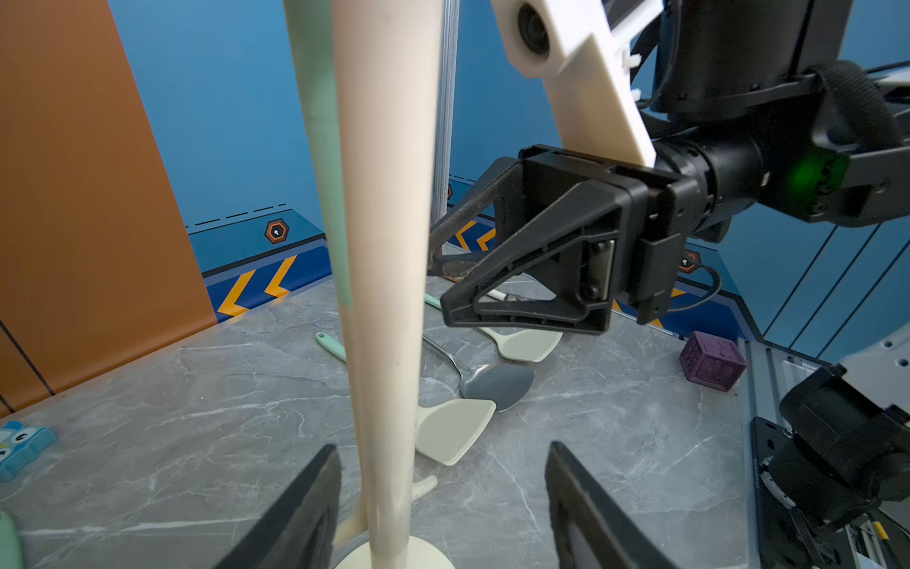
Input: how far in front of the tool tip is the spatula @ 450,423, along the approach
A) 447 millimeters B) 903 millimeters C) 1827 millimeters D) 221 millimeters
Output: D)
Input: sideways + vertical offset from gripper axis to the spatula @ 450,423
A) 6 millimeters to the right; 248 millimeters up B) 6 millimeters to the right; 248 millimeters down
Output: B)
